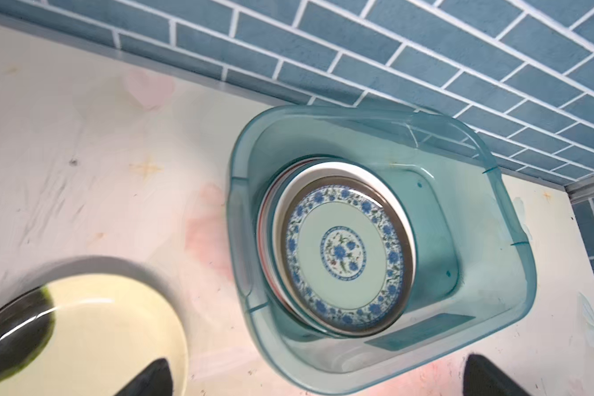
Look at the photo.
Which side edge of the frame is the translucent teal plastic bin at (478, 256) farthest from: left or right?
left

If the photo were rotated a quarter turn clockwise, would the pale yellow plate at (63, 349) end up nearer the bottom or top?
top

